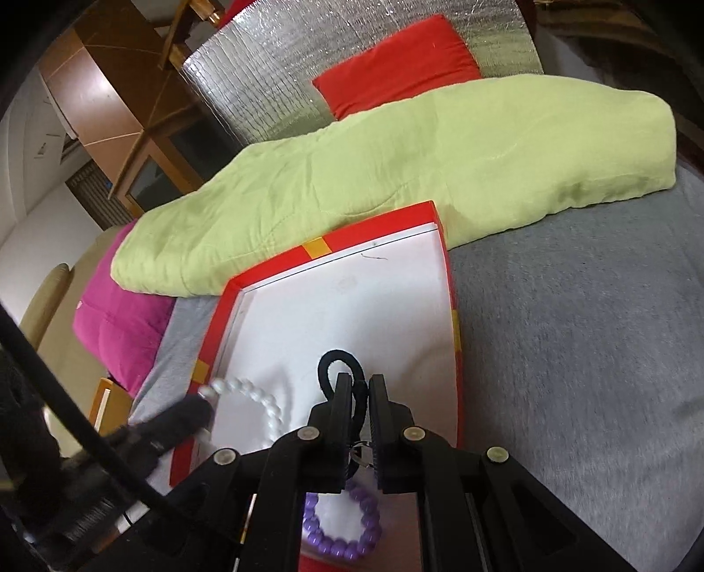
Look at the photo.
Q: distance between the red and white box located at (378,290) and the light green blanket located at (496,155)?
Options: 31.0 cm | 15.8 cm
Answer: 15.8 cm
